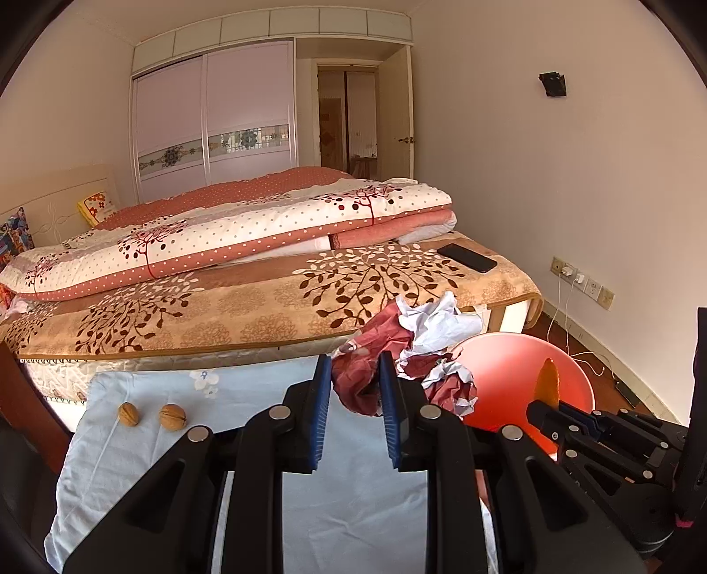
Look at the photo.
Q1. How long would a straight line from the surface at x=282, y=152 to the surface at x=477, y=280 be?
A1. 235.0 cm

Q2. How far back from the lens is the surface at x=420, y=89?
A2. 201.3 cm

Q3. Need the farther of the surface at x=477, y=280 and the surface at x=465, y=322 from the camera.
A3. The surface at x=477, y=280

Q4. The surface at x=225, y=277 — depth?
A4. 60.6 cm

